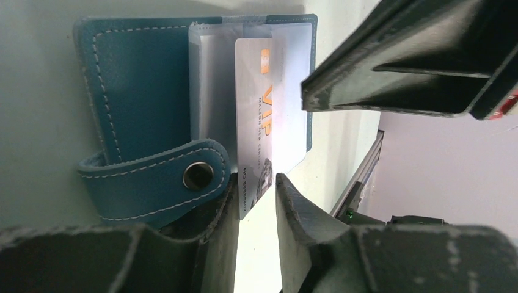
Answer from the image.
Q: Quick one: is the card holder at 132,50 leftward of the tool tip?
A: Yes
